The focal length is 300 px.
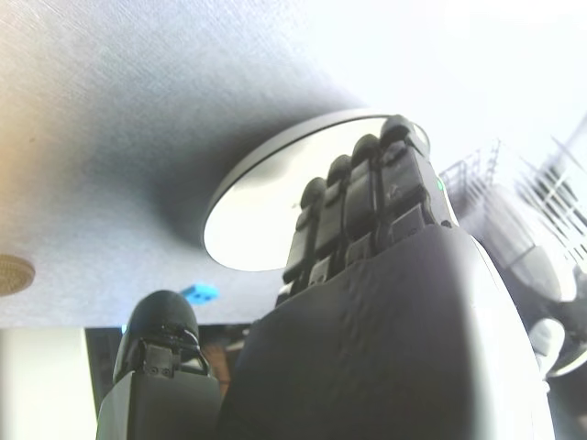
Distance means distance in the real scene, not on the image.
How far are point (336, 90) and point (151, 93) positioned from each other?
10.2 cm

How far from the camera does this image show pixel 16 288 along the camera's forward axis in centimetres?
18.9

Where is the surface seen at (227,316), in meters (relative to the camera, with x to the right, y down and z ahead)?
(-0.131, 0.124, 0.453)

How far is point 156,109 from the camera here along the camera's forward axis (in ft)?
0.473

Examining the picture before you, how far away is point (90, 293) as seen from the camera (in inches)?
9.74

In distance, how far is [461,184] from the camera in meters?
0.390

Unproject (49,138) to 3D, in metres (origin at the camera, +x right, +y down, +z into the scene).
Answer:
(-0.116, -0.042, 0.130)

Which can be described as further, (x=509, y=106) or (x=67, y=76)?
(x=509, y=106)

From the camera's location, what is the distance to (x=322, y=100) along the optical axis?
186 millimetres

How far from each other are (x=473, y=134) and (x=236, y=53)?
0.252m

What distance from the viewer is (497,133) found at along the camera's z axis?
1.048ft

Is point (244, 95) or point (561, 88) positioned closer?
point (244, 95)

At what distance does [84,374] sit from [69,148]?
1.560ft

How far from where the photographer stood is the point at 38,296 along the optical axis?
0.216 meters

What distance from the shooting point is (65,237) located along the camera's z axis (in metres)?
0.183

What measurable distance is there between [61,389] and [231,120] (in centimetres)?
50.3

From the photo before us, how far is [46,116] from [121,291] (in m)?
0.187

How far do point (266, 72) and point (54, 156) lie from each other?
10.8 centimetres

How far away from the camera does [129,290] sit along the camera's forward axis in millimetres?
271

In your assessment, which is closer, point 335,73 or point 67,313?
point 335,73

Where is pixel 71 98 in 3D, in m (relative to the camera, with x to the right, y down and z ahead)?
(-0.099, -0.055, 0.121)

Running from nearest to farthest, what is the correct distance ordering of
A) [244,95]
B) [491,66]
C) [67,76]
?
1. [67,76]
2. [244,95]
3. [491,66]

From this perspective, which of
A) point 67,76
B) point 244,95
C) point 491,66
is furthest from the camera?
point 491,66
